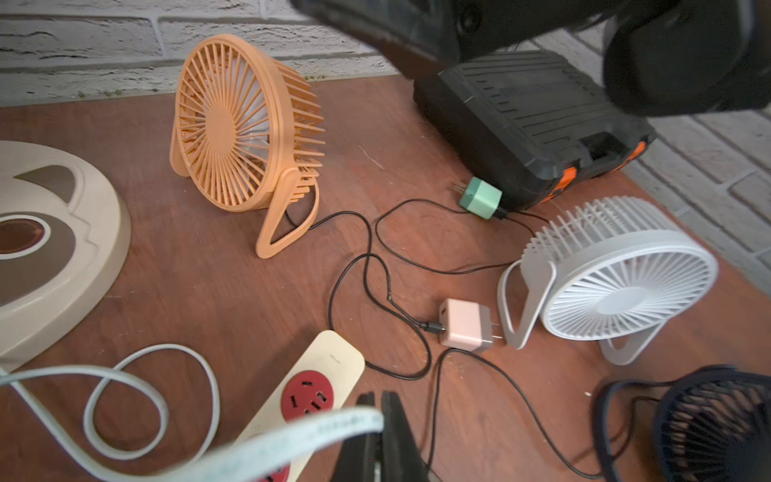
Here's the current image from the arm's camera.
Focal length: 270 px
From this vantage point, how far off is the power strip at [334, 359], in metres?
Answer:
about 0.21 m
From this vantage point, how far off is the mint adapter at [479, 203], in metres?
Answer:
about 0.35 m
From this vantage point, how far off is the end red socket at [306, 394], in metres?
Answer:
about 0.19 m
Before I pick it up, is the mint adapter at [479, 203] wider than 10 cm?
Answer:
nope
